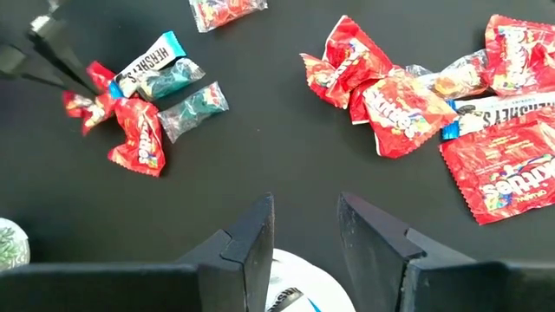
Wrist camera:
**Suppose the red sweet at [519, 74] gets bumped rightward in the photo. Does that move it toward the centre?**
no

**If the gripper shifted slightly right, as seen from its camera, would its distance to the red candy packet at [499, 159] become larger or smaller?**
smaller

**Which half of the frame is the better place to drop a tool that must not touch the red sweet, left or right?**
left

